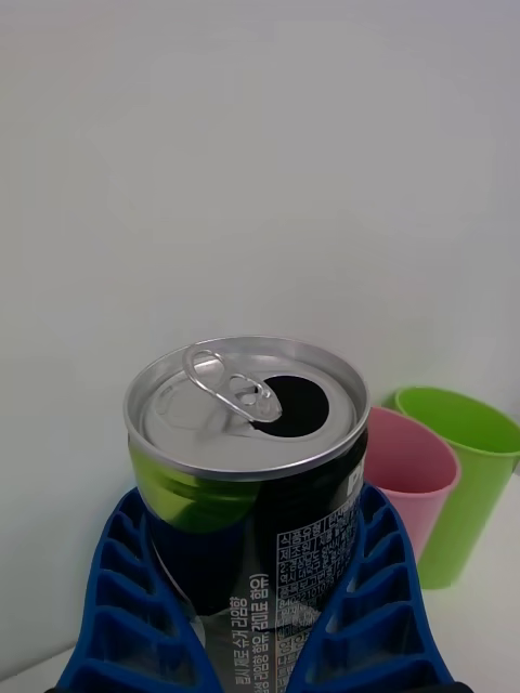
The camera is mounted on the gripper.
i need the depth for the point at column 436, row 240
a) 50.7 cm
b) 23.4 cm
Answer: a) 50.7 cm
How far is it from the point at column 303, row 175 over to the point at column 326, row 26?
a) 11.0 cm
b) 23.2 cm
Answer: a) 11.0 cm
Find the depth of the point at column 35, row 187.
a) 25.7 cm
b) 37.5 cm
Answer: a) 25.7 cm
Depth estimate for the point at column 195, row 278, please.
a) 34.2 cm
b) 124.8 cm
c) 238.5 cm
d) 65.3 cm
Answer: a) 34.2 cm
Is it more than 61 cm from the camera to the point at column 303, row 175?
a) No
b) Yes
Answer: a) No
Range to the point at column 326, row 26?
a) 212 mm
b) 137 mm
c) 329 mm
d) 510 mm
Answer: c) 329 mm
